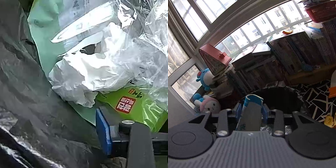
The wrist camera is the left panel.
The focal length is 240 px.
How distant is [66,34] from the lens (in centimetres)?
20.1

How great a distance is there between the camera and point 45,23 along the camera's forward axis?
20.1 centimetres

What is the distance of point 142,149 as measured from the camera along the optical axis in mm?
81

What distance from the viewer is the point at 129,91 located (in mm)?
211

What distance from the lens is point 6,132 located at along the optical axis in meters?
0.070

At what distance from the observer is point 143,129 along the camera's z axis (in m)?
0.095

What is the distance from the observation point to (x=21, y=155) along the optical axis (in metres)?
0.073

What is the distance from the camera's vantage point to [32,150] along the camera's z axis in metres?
0.074
